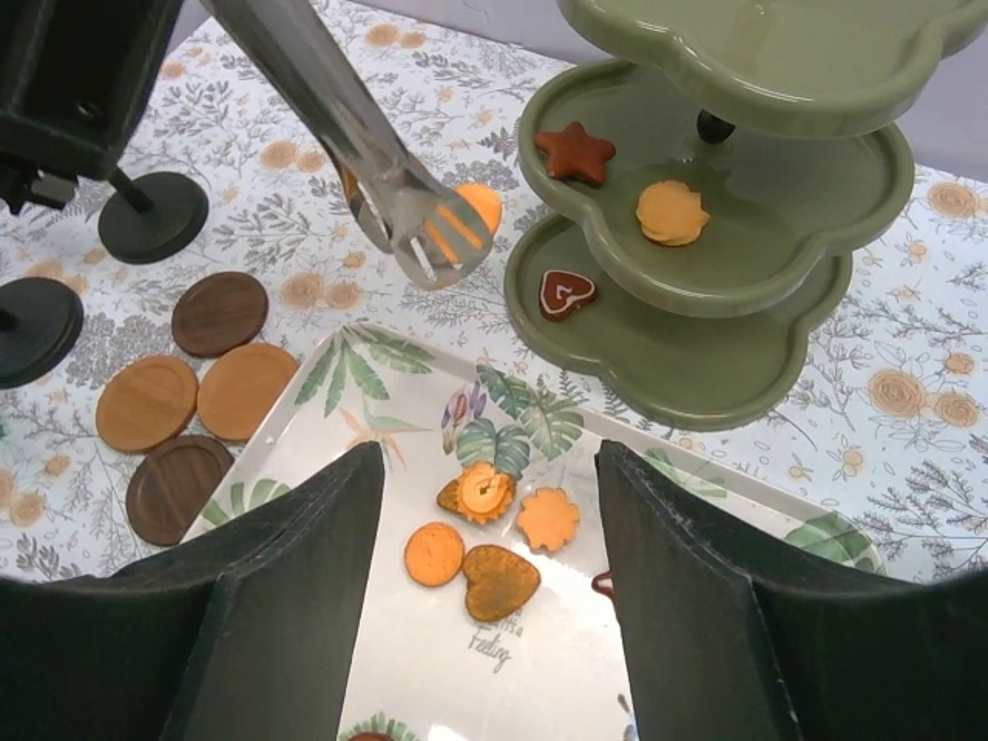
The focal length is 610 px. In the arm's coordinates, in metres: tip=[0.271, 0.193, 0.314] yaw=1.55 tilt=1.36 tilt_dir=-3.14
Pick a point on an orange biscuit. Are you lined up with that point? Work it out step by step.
Orange biscuit: at (434, 551)
Where the gripper would land, going straight down: (545, 607)
Offset right in the picture ~ -0.075 m
Offset up in the picture ~ 0.037 m
Picture right, in the arm's axes = (cos(yaw), sin(yaw)) = (cos(1.55), sin(1.55)) = (0.021, 1.000)
Picture up, in the arm's axes = (-sin(yaw), cos(yaw)) = (-1.000, 0.021)
Move = offset right * picture right + offset up * picture up = -0.075 * (0.021, 1.000) + 0.037 * (-1.000, 0.021) = (-0.039, -0.074) m
Target = tip + move = (0.271, 0.193) + (-0.039, -0.074) = (0.232, 0.119) m
Length of the move = sqrt((-0.039)**2 + (-0.074)**2) = 0.084 m
Lined up (within 0.02 m)? 0.084 >= 0.02, so no
